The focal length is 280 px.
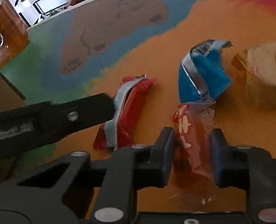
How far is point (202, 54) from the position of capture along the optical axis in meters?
0.181

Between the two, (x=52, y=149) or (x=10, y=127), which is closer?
(x=10, y=127)

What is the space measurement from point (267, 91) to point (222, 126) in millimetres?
39

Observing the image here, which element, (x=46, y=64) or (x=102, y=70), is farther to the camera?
(x=46, y=64)

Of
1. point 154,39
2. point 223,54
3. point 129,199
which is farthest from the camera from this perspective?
point 154,39

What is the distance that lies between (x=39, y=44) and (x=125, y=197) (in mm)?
416

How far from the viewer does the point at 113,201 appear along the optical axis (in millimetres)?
69

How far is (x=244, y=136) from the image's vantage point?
0.532ft

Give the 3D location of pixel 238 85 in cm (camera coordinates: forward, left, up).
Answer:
(18.8, -7.1, 1.8)

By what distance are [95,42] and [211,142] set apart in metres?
0.251

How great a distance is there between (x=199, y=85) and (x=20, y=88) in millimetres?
279

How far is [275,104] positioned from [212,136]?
61 millimetres

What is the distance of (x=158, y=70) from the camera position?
24.2 centimetres

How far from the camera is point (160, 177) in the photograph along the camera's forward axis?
0.098 meters

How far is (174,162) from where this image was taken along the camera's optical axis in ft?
0.438

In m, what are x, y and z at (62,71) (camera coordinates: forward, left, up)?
(0.331, 0.094, 0.047)

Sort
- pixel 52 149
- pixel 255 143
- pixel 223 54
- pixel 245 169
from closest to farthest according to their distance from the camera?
1. pixel 245 169
2. pixel 255 143
3. pixel 223 54
4. pixel 52 149

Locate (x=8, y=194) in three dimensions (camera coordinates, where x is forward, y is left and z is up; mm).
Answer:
(68, 36, -23)

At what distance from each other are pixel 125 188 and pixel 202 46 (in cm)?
13.9

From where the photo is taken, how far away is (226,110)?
181mm

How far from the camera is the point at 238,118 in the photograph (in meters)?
0.172

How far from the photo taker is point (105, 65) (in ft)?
0.954

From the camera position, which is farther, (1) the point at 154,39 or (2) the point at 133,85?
(1) the point at 154,39
